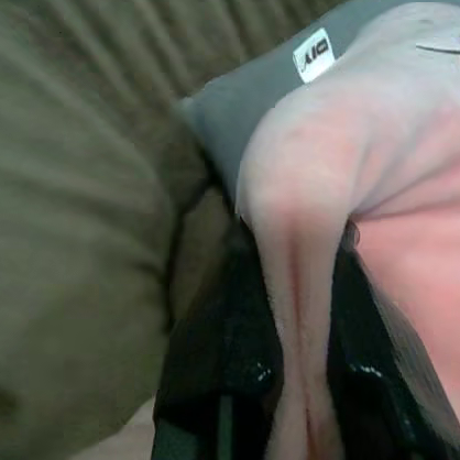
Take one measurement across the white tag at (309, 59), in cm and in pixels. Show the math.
True size ≈ 3.0 cm
Edge pixels: (297, 69), (330, 43)
Size in the image = sqrt((330 - 297)^2 + (69 - 43)^2) = 42 px
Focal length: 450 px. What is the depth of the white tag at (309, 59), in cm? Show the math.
Depth = focal length * true size / size in the image = 450 * 3.0 / 42 = 32.1 cm
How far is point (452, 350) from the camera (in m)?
0.10
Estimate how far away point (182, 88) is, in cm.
41.8
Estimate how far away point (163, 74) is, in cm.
39.9
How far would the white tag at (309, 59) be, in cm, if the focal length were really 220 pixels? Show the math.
Depth = focal length * true size / size in the image = 220 * 3.0 / 42 = 15.7 cm
